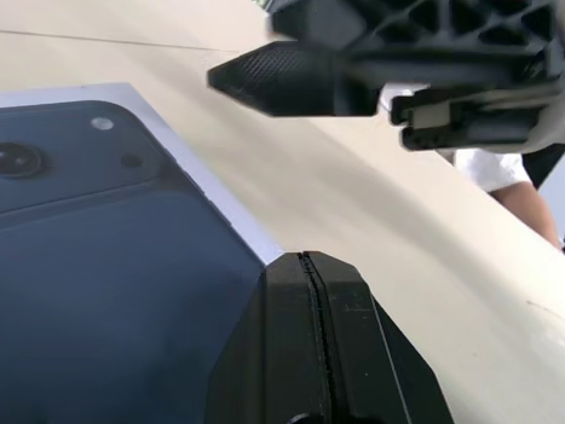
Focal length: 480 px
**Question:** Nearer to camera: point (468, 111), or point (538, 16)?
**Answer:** point (538, 16)

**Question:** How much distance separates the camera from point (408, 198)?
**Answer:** 0.360 m

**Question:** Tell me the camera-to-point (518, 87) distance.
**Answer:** 0.136 m

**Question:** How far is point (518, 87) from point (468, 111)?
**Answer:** 0.022 m

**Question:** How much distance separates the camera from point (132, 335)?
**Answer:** 0.093 m

